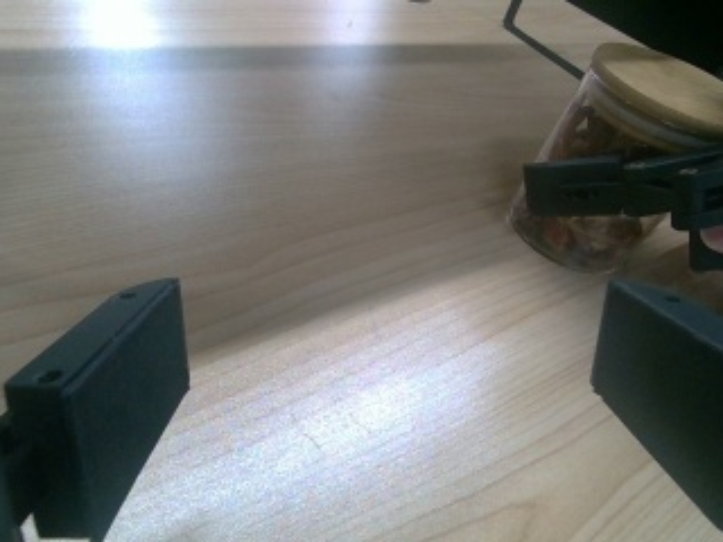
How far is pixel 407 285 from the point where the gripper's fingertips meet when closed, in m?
0.09

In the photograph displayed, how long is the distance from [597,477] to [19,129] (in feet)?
0.86

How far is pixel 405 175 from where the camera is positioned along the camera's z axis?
254 millimetres

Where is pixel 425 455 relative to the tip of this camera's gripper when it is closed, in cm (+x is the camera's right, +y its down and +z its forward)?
(1.3, 4.9, 3.6)

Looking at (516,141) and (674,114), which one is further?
(516,141)

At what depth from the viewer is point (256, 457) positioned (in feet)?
0.45

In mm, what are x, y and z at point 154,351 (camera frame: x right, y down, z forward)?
(-35, 14, 82)

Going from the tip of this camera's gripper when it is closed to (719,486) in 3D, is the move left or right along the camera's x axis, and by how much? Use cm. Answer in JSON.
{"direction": "right", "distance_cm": 4.5}

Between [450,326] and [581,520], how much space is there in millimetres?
75

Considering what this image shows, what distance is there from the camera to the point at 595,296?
224 millimetres

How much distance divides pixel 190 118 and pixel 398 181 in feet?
0.36

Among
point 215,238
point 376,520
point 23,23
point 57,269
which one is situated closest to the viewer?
point 376,520

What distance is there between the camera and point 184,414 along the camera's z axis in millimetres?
140

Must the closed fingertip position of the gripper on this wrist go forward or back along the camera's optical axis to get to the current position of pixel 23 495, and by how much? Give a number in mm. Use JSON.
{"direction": "back", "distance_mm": 57}

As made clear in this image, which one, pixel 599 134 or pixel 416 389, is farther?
pixel 599 134

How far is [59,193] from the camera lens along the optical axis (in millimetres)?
187

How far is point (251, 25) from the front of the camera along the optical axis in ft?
1.10

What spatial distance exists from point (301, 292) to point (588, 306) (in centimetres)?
12.7

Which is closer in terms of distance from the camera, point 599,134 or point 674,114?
point 674,114

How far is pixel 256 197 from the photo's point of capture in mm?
213

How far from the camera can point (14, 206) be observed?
17.8cm

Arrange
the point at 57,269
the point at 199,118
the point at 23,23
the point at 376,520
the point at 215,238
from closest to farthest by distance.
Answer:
the point at 376,520 < the point at 57,269 < the point at 215,238 < the point at 199,118 < the point at 23,23

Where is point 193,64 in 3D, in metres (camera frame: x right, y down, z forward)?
(-0.097, -0.119, 0.280)

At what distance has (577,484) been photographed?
156 millimetres

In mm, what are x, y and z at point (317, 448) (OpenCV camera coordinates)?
(-13, 52, 143)

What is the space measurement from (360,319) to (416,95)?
195mm

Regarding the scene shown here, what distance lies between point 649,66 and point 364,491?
200 mm
